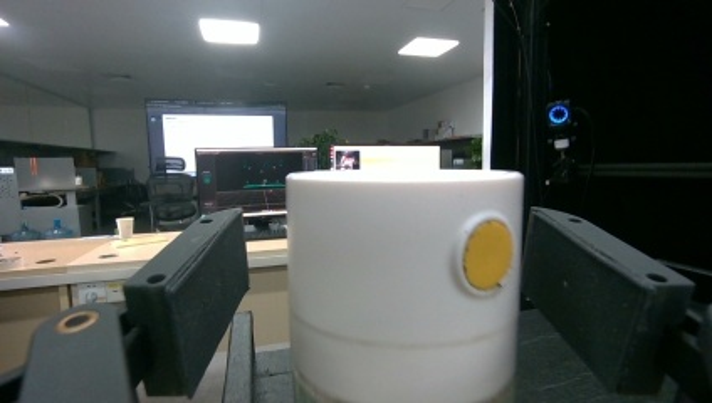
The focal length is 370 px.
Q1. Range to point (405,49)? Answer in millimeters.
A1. Relative to the camera, point (405,49) sits at a depth of 4215 millimeters.

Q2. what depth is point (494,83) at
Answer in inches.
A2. The distance from the camera to point (494,83) is 44.0 inches.

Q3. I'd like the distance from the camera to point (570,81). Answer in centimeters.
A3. The z-distance from the camera to point (570,81) is 102.2 centimeters.

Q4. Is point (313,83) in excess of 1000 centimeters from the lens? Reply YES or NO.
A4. NO

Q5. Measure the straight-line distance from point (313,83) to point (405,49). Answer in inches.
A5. Between point (313,83) and point (405,49), the distance is 59.1 inches.

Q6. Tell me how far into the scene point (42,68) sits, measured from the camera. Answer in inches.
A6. The z-distance from the camera to point (42,68) is 160.2 inches.

